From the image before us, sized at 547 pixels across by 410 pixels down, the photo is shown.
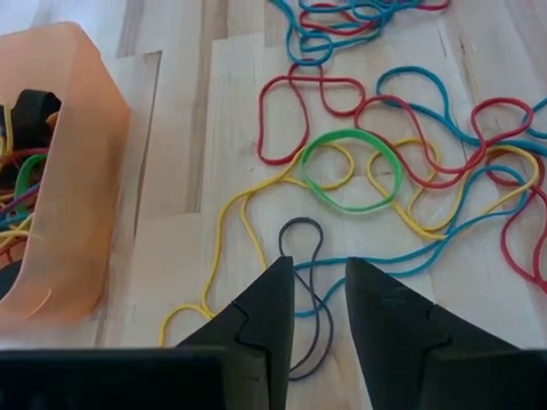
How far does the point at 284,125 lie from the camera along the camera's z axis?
0.829 ft

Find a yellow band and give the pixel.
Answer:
[220,235]

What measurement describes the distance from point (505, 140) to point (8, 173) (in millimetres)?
328

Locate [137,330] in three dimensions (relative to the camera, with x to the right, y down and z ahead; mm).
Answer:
(-78, 72, 213)

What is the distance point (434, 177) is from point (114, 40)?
0.292 meters

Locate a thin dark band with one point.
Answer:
[301, 244]

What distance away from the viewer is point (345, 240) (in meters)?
0.209

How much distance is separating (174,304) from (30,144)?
6.38 inches

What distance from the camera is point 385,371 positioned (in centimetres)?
7.2

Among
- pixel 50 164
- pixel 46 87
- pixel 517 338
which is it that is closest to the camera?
pixel 517 338

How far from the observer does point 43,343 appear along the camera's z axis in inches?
8.75

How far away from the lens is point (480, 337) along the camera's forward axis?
0.060 m

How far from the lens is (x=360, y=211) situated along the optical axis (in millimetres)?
214

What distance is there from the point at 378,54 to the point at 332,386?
8.65 inches

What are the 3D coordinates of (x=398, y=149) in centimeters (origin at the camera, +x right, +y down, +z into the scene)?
(7.8, -3.4, 22.7)

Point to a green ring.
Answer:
(348,172)

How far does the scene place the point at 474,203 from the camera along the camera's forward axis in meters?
0.202

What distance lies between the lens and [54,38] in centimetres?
24.6

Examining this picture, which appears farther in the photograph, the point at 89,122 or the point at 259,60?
the point at 259,60

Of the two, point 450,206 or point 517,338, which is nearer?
point 517,338
